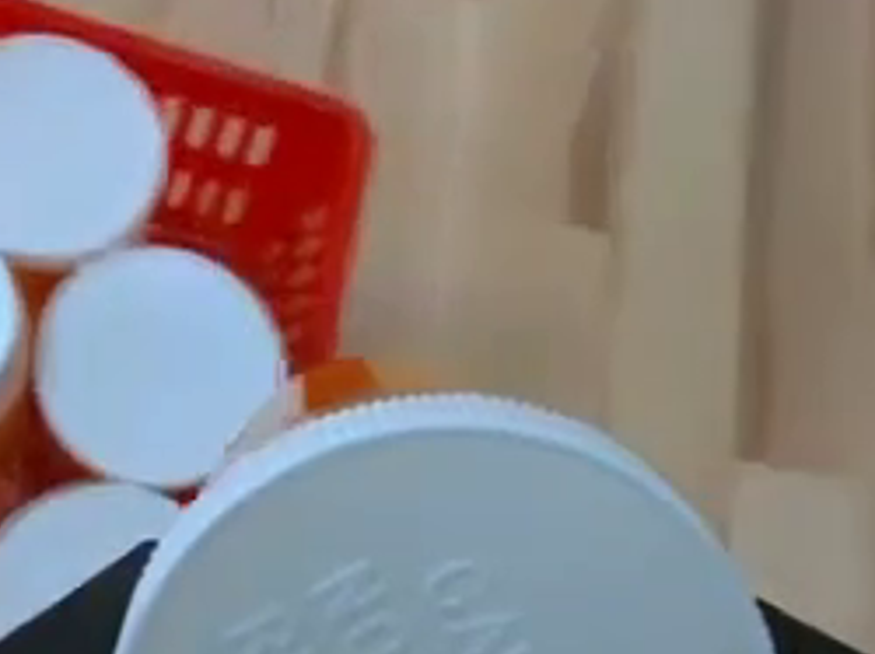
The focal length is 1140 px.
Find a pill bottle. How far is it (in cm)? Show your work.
Pixel: (155, 333)
Endpoints: (73, 459), (223, 265)
Size in the image = sqrt((223 - 73)^2 + (459 - 265)^2) = 245 px
Actual size ≈ 4.6 cm
Depth = focal length * actual size / size in the image = 1140 * 4.6 / 245 = 21.4 cm
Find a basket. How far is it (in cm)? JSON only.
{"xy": [264, 138], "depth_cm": 23.9}
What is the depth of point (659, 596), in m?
0.07
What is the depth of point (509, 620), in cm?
7.5
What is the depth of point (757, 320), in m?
0.33
